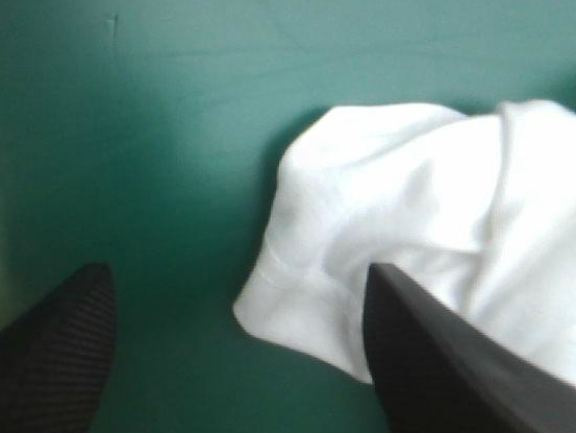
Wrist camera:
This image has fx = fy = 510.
[request] Calculate the gripper-frame translation, excluding approach, that aligns the gripper with the T-shirt @ column 398, row 222.
A: left by 0.04 metres, up by 0.01 metres
B: right by 0.04 metres, up by 0.01 metres
[reply] B
[request] depth of the T-shirt @ column 398, row 222
A: 0.23 metres
B: 0.09 metres
C: 0.37 metres
D: 0.14 metres
[reply] D
